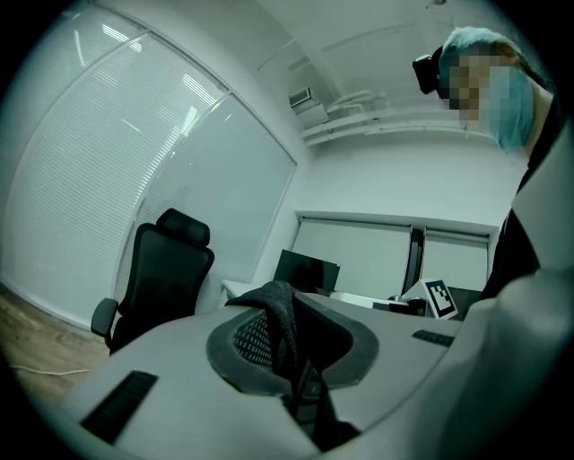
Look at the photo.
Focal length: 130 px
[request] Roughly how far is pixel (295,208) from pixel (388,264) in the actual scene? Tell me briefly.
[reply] About 1295mm apart.
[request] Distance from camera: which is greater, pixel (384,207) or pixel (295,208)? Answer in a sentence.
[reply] I'd go with pixel (295,208).
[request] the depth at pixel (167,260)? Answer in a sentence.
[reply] The camera is 685mm from pixel (167,260).
